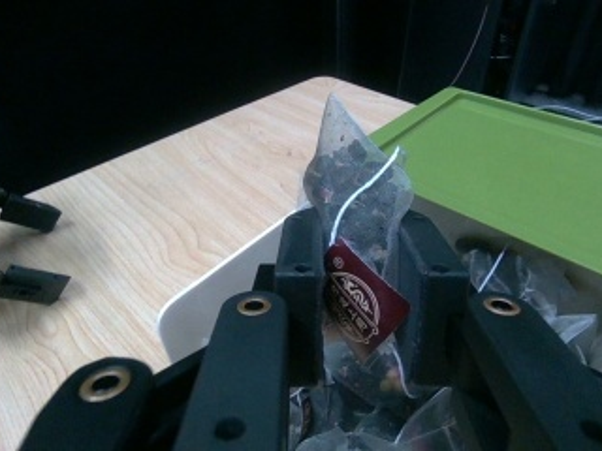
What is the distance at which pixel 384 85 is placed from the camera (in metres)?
1.519

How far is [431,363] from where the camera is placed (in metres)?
0.081

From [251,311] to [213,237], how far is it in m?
0.295

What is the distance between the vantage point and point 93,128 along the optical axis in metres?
0.893

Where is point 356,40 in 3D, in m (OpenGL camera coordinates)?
(0.199, 0.663, -1.452)

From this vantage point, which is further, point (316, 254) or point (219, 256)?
point (219, 256)

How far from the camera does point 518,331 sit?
6.2 centimetres

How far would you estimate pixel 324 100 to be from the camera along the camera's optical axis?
570 millimetres

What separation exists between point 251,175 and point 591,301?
1.085 feet

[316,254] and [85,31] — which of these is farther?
[85,31]

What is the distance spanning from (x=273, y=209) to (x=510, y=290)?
0.252m

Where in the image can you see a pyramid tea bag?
[354,192]

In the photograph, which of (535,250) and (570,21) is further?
(570,21)

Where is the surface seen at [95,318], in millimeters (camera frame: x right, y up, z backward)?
(-147, -67, -295)

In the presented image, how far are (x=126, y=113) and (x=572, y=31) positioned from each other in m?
1.855

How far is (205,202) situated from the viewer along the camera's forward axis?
1.307 feet

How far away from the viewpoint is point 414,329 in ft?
0.265

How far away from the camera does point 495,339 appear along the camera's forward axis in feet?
0.199
